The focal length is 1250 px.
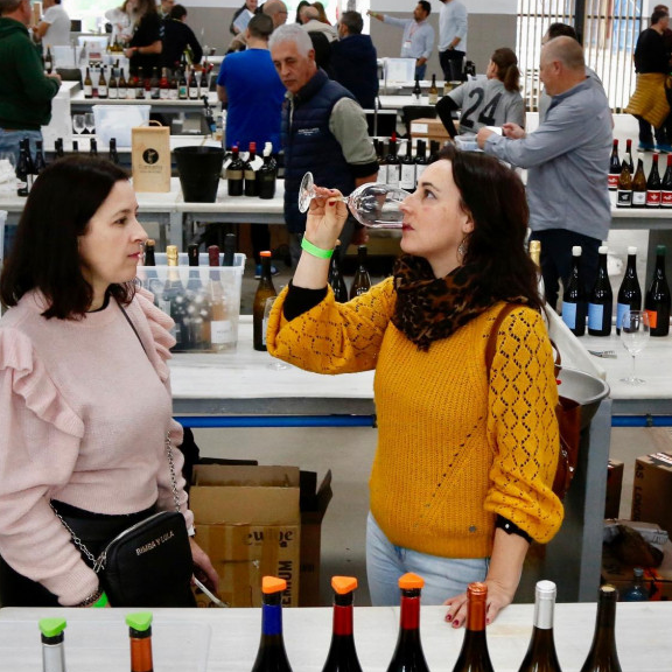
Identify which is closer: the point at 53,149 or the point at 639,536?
the point at 639,536

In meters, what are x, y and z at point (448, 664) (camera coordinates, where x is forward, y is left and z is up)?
(1.79, -0.16, -0.47)

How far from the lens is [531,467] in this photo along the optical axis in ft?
6.76

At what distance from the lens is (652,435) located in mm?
5065

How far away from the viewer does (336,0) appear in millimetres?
17754

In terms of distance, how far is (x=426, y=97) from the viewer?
38.0 ft

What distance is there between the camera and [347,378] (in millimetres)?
3370

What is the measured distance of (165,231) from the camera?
656cm

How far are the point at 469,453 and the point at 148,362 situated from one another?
0.60 m

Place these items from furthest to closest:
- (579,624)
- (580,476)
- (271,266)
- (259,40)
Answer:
(259,40) > (271,266) > (580,476) > (579,624)

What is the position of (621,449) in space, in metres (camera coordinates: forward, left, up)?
(4.96, -1.13, -0.45)

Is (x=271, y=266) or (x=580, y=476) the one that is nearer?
(x=580, y=476)

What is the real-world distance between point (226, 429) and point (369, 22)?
13.0 meters

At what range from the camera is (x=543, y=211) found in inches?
194

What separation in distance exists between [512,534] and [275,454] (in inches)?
115

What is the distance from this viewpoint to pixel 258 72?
6787 mm

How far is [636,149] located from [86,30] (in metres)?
9.27

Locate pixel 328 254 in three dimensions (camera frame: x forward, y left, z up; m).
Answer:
(2.31, 0.01, 0.15)

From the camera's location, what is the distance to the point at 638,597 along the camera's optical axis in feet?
10.9

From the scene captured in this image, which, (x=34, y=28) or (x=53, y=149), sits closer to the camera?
(x=53, y=149)

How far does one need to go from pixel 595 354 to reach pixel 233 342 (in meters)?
1.05

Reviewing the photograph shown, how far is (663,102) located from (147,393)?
1137 centimetres

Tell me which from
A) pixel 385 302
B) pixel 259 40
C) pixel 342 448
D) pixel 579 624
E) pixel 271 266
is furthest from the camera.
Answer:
pixel 259 40
